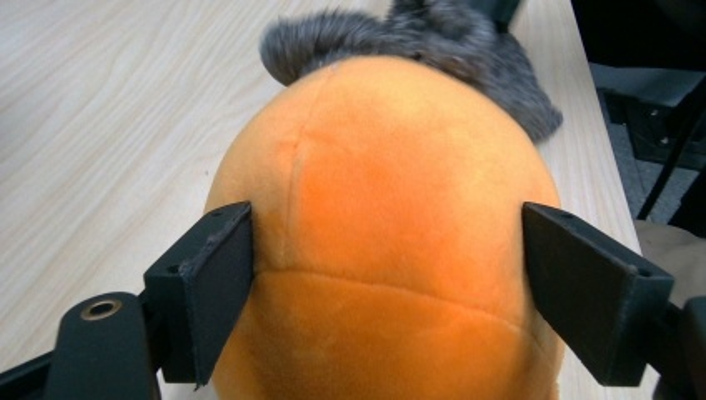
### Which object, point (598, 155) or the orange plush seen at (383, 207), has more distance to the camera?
point (598, 155)

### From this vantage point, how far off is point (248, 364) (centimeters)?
~8.6 centimeters

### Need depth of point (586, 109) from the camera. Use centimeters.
~25.4 centimeters

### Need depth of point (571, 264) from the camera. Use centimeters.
~7.4 centimeters

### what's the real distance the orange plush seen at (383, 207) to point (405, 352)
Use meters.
~0.031 meters

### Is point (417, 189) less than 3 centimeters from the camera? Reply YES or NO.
NO

